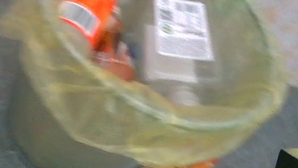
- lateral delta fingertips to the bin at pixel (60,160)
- It comes to 6.6cm to the left.
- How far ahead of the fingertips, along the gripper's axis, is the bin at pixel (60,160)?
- 20.7cm from the fingertips.
